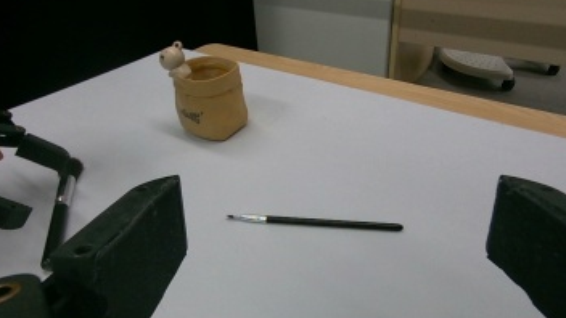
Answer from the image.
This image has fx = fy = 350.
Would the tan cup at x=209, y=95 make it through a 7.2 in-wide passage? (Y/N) Y
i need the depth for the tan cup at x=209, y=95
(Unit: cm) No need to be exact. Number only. 37
